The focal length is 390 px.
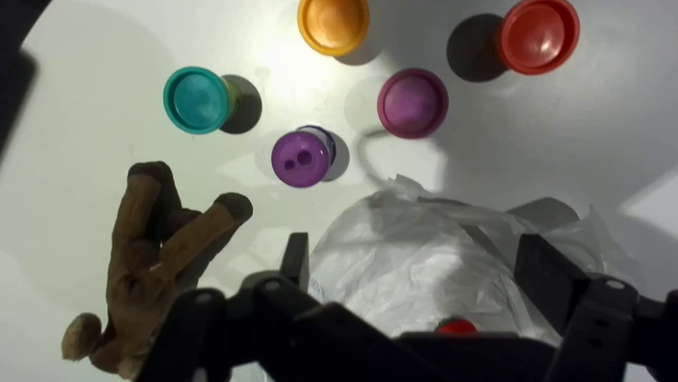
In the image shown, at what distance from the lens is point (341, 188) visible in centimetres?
35.5

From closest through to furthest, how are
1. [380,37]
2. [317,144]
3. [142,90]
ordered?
[317,144] → [380,37] → [142,90]

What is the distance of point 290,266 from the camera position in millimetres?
129

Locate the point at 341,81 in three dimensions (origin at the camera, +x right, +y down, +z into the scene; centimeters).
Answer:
(0.1, -9.5, 33.0)

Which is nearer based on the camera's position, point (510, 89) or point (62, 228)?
point (510, 89)

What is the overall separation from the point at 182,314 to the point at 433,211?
258mm

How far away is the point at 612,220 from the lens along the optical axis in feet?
1.103

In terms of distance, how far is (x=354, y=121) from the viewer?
1.107ft

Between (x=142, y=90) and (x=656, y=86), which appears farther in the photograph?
(x=142, y=90)

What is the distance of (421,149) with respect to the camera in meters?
0.337

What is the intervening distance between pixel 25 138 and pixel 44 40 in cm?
9.7

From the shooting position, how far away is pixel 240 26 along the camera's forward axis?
0.326 m

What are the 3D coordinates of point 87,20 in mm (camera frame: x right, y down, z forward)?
(-220, -150, 339)

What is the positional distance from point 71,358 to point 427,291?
12.13 inches

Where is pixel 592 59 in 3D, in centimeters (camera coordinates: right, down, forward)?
(19.7, -10.5, 30.4)

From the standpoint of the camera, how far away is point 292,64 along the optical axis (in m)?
0.330

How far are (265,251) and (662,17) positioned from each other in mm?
378

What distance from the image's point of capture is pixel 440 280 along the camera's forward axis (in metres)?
0.362

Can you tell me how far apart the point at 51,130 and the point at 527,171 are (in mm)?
439

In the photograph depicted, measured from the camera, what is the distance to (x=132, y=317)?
33.6cm

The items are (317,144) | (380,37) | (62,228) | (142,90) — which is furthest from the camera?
(62,228)

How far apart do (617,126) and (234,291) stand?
0.375 m

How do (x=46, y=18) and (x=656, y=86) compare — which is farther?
(x=46, y=18)
